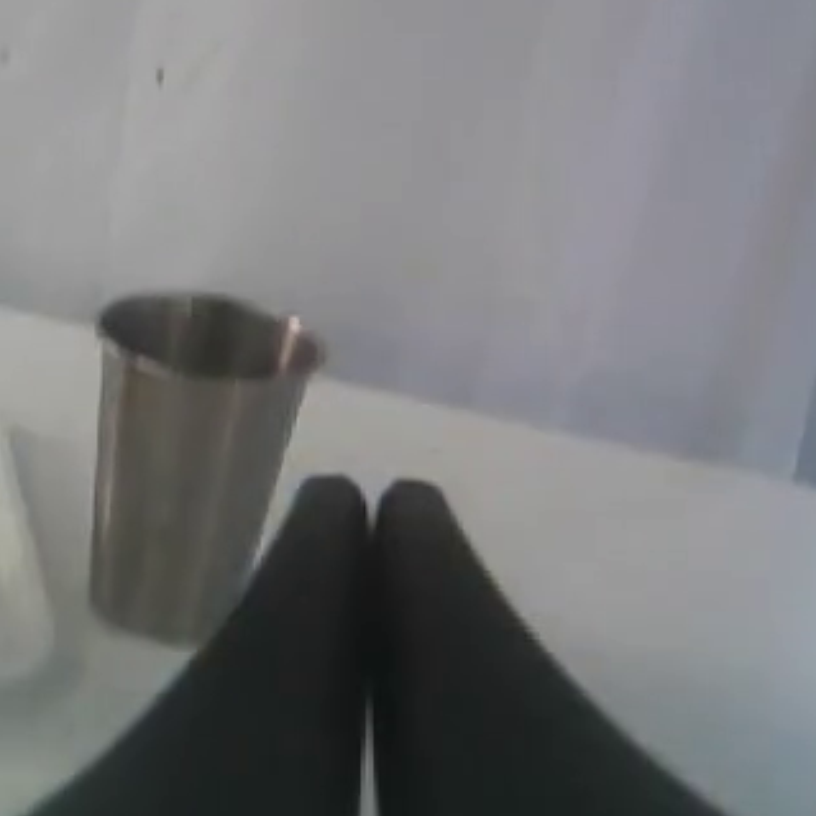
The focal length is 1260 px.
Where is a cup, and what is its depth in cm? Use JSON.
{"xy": [175, 502], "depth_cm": 45.7}
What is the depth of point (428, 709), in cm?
7.9
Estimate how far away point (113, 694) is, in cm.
45.2
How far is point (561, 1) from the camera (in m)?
0.700
